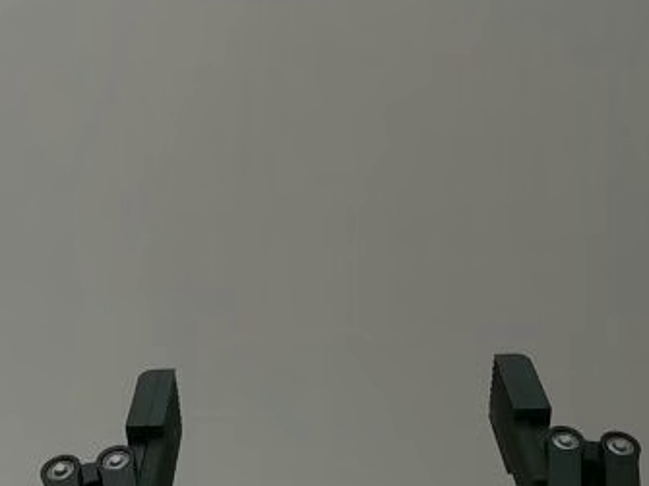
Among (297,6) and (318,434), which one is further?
(318,434)

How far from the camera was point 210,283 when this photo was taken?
1.168 ft

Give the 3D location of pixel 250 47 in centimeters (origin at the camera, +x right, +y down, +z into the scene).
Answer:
(-3.2, -8.5, 32.4)

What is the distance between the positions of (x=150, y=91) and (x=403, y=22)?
0.390 feet

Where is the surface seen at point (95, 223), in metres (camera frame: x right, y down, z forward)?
(-0.109, -0.009, 0.363)

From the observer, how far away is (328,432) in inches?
14.16

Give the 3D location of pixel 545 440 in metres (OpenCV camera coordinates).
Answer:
(0.042, 0.037, 0.149)

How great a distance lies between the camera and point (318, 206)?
33.4cm

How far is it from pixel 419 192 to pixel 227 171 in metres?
0.09

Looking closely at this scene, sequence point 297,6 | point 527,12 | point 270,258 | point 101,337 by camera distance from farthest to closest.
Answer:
point 101,337 > point 270,258 > point 297,6 > point 527,12

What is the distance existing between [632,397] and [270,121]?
190mm

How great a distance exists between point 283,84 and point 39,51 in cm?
12.0

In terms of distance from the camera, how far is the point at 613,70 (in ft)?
0.96

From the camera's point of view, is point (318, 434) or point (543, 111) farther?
point (318, 434)

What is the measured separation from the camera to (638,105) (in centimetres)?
29.3

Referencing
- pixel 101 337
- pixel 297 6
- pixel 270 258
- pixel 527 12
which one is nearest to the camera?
pixel 527 12

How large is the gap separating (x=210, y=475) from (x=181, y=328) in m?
0.07

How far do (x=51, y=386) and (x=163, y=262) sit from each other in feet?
0.31

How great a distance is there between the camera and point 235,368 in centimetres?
36.3

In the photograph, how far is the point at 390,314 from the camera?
0.34 m

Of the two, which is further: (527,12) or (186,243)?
(186,243)

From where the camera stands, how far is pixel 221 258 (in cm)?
35.2

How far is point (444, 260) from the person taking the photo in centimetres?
32.7
